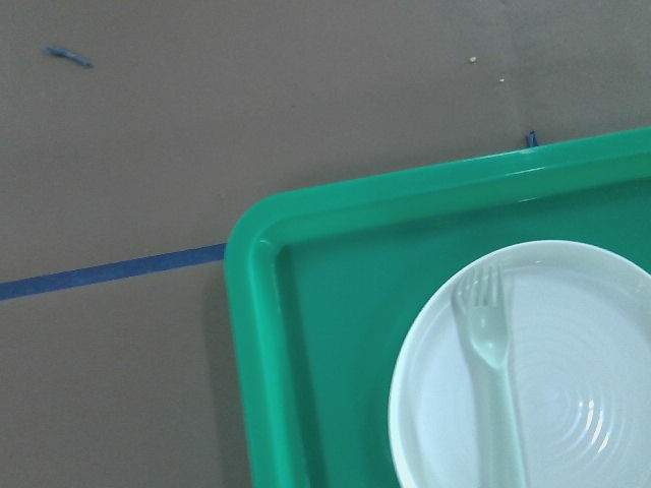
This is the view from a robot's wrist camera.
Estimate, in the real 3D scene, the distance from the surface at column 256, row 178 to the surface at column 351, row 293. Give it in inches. 3.5 inches
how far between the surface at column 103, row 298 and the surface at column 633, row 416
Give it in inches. 12.4 inches
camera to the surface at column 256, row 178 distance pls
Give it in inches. 11.2 inches
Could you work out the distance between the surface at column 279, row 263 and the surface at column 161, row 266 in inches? 2.7 inches
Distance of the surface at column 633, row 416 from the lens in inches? 10.8 inches
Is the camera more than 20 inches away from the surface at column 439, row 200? No
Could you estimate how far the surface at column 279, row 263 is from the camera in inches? 10.9 inches
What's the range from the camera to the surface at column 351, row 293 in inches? 11.0 inches
